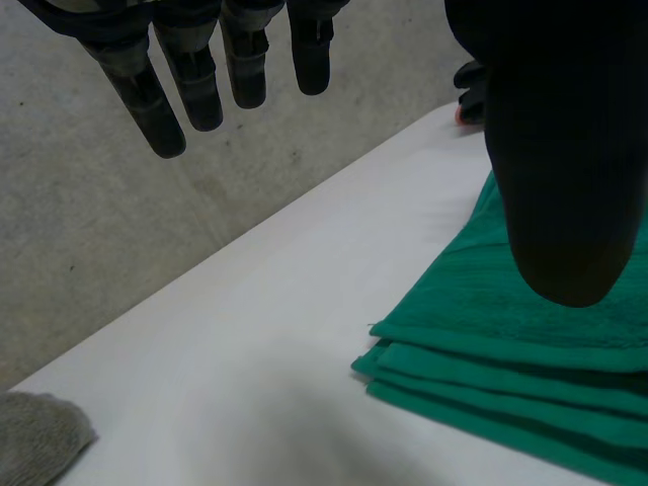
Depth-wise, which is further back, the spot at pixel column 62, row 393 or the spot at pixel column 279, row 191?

The spot at pixel column 279, row 191.

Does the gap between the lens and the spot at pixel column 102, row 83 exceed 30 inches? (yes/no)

No.

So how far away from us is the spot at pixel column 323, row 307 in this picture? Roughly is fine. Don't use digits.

Fifteen inches.

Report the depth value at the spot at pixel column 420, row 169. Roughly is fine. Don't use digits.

Twenty-four inches.

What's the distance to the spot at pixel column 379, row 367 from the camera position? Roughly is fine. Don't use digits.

Ten inches.

